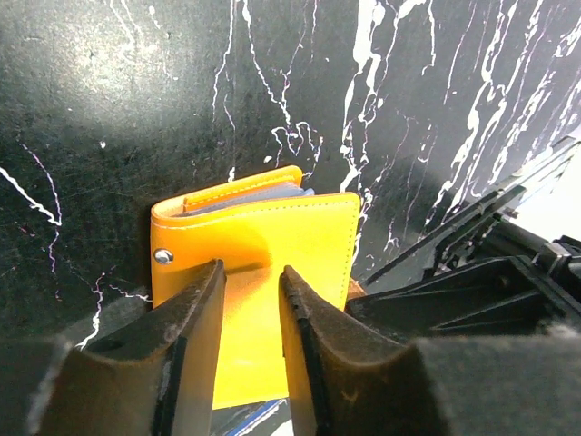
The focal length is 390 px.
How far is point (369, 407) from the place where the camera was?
0.141 ft

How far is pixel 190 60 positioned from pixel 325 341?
0.286 feet

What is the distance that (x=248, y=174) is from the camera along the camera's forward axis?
0.154 metres

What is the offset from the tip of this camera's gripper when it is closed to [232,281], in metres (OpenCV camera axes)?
(-0.006, 0.005, 0.000)

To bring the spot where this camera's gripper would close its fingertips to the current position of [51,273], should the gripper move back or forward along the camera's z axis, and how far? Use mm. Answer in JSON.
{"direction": "back", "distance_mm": 35}

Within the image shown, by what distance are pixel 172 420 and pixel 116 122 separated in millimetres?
80

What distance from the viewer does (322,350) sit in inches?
2.72

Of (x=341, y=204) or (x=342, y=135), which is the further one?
(x=342, y=135)

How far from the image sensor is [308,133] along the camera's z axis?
0.552ft

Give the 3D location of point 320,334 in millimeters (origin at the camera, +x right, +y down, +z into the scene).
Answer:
(6, 23, 79)

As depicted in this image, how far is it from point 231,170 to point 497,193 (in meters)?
0.393

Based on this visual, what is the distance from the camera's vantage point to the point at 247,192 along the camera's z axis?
153mm

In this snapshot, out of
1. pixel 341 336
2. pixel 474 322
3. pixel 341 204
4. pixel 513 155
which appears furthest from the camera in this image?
pixel 513 155

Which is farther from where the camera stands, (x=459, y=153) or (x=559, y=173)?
(x=559, y=173)

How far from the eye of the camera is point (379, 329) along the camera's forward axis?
17.3 centimetres

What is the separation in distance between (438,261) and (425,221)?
10.0 cm

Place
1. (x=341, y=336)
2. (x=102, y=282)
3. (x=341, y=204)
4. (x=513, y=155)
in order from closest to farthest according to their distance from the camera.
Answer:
(x=341, y=336)
(x=102, y=282)
(x=341, y=204)
(x=513, y=155)

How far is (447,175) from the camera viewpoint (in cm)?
31.4

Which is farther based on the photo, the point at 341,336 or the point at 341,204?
the point at 341,204

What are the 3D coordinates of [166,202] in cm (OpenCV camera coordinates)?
(-4.2, -0.5, 13.1)

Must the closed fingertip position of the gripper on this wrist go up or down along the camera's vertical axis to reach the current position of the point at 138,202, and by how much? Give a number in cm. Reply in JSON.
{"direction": "up", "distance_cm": 2.4}

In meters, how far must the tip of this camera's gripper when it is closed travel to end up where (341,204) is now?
0.044

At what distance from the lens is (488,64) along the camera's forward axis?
0.264m

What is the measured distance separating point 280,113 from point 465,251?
0.356 meters

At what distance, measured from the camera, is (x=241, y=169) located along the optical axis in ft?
0.493

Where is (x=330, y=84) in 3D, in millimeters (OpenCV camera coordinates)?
(16, -54, 163)

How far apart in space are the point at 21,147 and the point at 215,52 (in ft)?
0.199
